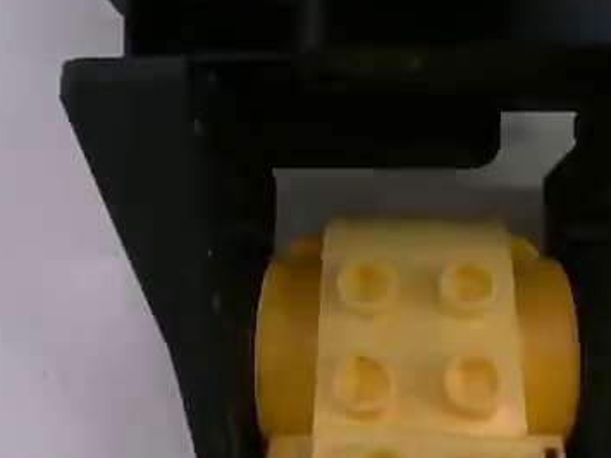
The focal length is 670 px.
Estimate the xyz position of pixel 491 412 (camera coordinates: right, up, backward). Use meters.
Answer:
(0.026, -0.026, -0.092)

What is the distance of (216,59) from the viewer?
10.4cm

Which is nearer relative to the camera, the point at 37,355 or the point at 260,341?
the point at 260,341

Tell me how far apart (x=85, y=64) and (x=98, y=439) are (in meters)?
0.080

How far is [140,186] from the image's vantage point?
0.102 meters

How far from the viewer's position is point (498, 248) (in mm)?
104

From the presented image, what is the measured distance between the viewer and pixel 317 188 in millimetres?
171

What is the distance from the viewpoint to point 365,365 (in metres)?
0.096

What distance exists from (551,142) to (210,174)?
0.106 m

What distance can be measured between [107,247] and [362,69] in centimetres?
9.2

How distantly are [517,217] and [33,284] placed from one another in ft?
0.380

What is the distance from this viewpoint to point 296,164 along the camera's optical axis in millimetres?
152

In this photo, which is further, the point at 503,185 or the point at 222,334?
the point at 503,185

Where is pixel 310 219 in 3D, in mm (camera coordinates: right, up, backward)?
(2, 2, -166)

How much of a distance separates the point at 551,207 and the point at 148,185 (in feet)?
0.290

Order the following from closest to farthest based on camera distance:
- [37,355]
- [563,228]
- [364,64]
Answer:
[364,64], [563,228], [37,355]

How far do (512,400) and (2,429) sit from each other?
10.8 centimetres

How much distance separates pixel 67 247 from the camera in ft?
0.557

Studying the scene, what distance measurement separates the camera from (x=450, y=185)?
0.167 metres

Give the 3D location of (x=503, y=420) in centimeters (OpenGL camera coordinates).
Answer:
(2.8, -2.7, -9.1)

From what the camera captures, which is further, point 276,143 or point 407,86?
point 276,143

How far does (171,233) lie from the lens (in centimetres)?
10.3

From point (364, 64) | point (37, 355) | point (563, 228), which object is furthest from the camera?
point (37, 355)
